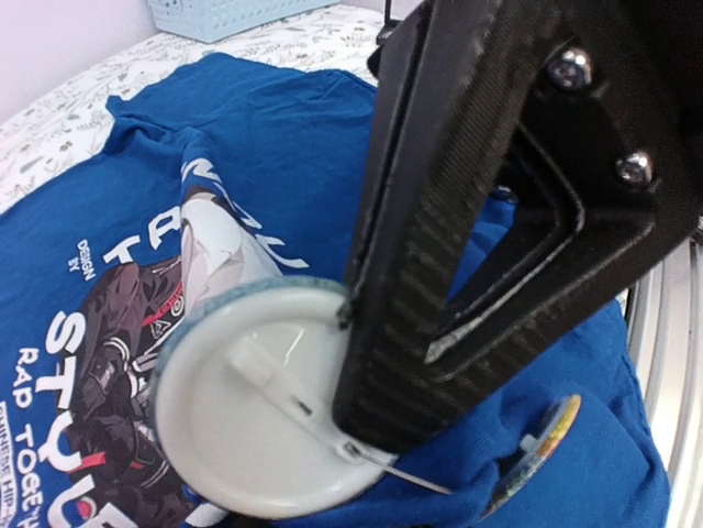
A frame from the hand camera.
### Sweeping sideways from the photo's centre, which direction gets you to the T-shirt seen at <91, 316> before you hit the edge, right or left?
left

### Splitting the image down the middle and listing items per half, on which half's list, right or left, does the T-shirt seen at <91, 316> appear?
left

